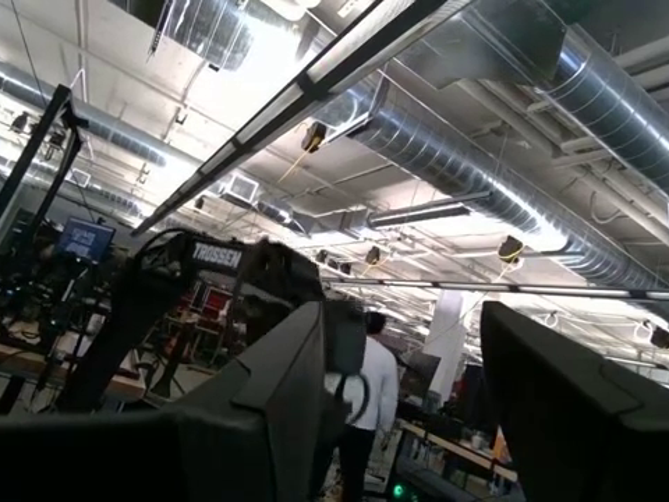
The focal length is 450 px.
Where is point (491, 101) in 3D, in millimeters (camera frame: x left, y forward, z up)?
(-913, 2575, 870)

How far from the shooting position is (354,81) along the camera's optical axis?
1936 millimetres

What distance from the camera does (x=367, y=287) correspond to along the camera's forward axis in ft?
18.162

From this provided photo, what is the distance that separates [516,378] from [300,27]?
264.4cm

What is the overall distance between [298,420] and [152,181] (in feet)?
18.228

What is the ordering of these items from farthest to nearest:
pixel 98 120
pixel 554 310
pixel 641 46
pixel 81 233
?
pixel 554 310
pixel 98 120
pixel 81 233
pixel 641 46

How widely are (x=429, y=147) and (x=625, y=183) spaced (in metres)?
1.405

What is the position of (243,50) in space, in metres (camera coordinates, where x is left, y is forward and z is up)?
(0.489, 2.455, 1.082)

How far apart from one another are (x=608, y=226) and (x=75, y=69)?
4.807 meters

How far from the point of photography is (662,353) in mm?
4737

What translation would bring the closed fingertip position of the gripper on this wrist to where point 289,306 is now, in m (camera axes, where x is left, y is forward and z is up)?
(0.065, 0.397, -0.043)

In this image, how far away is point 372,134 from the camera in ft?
9.207

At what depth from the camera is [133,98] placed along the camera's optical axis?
4.295m

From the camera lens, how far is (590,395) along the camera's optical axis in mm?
63

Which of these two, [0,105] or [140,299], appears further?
[0,105]

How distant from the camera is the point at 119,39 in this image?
11.560 ft

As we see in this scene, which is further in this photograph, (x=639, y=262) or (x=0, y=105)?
(x=0, y=105)

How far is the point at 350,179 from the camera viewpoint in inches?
180.61

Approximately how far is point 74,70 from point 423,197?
340.2 centimetres

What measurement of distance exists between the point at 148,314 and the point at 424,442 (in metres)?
3.438

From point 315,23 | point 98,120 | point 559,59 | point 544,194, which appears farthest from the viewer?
point 98,120

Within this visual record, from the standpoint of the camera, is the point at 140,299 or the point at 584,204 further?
the point at 584,204

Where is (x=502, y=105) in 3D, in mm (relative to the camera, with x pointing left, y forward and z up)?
(-993, 2611, 859)

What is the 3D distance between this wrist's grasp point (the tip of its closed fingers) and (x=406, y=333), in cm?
529.1

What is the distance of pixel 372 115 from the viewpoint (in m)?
2.663

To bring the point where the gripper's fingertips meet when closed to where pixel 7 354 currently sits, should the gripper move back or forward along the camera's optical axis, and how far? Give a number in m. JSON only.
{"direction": "forward", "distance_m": 1.562}

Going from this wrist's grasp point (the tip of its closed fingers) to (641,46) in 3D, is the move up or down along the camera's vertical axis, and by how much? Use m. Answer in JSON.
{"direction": "up", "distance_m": 0.946}
